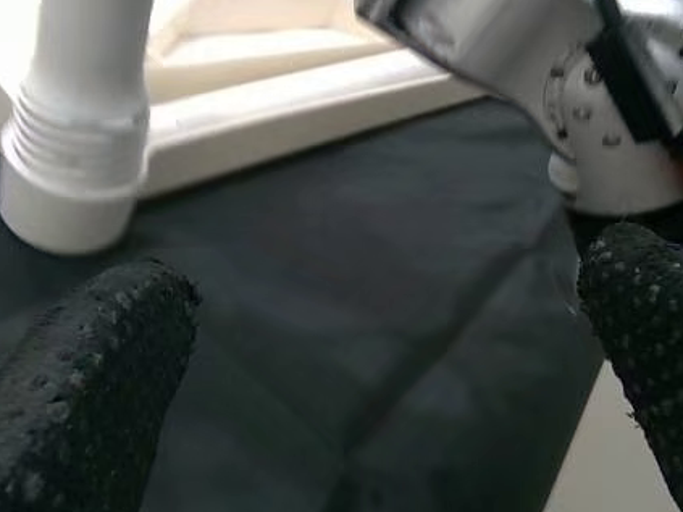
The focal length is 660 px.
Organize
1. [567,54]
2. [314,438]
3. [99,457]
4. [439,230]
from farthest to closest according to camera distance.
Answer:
[439,230], [314,438], [567,54], [99,457]

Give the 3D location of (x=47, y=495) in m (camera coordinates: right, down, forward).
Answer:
(-0.027, 0.022, 0.061)

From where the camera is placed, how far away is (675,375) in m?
0.079

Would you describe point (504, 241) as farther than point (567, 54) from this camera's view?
Yes

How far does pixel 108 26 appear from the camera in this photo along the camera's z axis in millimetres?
234

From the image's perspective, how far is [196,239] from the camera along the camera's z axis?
0.322 metres

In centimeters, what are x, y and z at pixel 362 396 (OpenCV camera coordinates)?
(0.9, 6.3, 30.0)

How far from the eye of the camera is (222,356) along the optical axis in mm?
283

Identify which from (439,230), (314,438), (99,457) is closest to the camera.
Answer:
(99,457)

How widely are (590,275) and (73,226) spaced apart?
0.232 metres

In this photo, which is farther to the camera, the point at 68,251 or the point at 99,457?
the point at 68,251

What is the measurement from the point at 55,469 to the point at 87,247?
241 mm

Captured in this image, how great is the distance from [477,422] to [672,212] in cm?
14.0

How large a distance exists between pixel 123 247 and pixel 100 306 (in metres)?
0.235

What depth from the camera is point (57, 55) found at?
0.788 feet

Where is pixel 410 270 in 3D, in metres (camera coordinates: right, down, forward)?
(0.040, 0.008, 0.381)

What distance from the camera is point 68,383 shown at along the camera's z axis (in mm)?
65

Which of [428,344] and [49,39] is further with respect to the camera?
[428,344]

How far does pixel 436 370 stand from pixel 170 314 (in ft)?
0.833

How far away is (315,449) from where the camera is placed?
270mm

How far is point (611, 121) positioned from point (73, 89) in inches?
7.56

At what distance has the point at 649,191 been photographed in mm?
216

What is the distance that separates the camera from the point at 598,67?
19.2 centimetres
